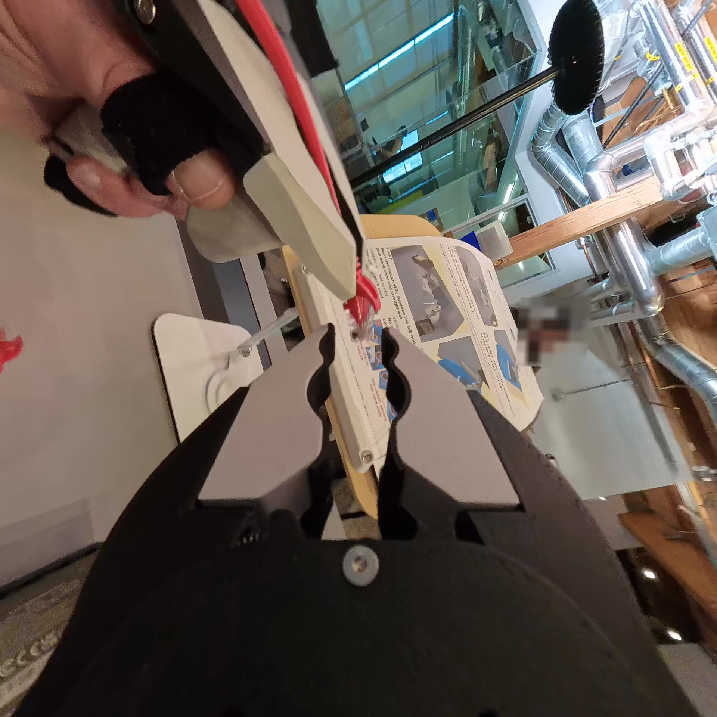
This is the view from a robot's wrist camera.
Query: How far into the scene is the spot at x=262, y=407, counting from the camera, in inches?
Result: 3.4 inches
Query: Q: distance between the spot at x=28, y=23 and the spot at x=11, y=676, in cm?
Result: 27.5 centimetres
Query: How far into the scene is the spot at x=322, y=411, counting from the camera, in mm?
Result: 772 millimetres
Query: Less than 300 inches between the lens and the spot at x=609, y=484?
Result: yes
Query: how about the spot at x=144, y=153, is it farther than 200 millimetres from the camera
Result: no
